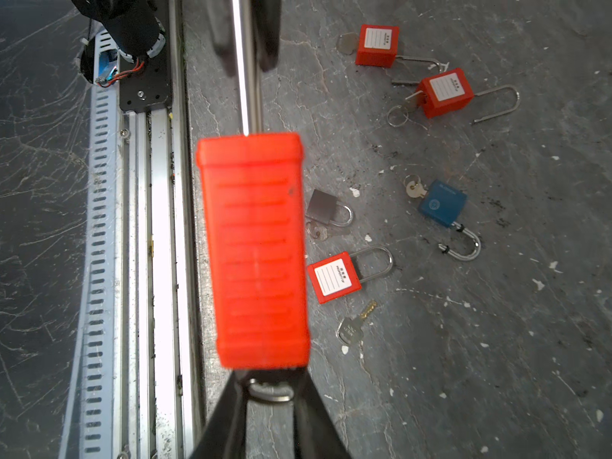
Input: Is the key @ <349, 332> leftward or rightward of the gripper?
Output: right
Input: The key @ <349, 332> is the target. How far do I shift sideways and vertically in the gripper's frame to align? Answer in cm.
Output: right by 8.3cm, down by 12.1cm
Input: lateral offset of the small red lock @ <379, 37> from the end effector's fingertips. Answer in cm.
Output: right by 13.7cm
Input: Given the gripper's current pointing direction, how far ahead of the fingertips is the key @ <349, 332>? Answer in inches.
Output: 5.2in
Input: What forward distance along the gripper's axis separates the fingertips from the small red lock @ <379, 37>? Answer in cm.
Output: 31.5cm
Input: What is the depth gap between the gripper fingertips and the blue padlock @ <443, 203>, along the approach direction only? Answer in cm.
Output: 19.0cm
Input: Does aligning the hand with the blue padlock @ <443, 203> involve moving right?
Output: yep
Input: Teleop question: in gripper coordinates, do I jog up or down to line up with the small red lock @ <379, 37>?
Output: up
